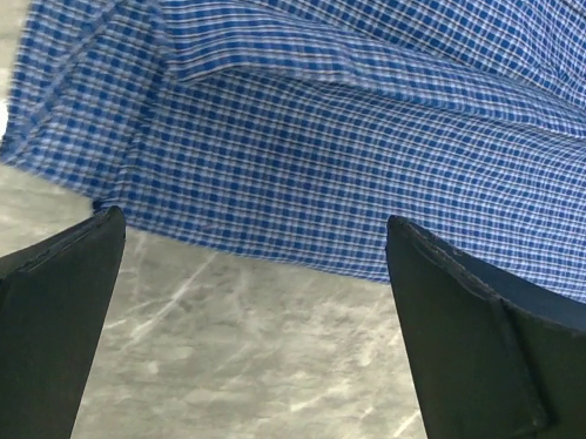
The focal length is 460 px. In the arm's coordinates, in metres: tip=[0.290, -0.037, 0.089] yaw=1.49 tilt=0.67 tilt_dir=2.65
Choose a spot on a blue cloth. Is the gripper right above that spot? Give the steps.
Blue cloth: at (293, 125)
Going straight down, the gripper lands at: (215, 167)
Offset right in the picture: about 0.039 m
Offset up in the picture: about 0.018 m
Picture right, in the arm's axes = (cos(yaw), sin(yaw)) = (cos(1.49), sin(1.49)) = (0.081, 0.997)
Picture up, in the arm's axes = (-sin(yaw), cos(yaw)) = (-0.997, 0.081)
Move = offset right * picture right + offset up * picture up = 0.039 * (0.081, 0.997) + 0.018 * (-0.997, 0.081) = (-0.015, 0.040) m
Goal = tip + move = (0.290, -0.037) + (-0.015, 0.040) = (0.275, 0.003) m
Length of the move = sqrt((-0.015)^2 + 0.040^2) = 0.043 m
Lined up (within 0.02 m)? 0.043 >= 0.02, so no
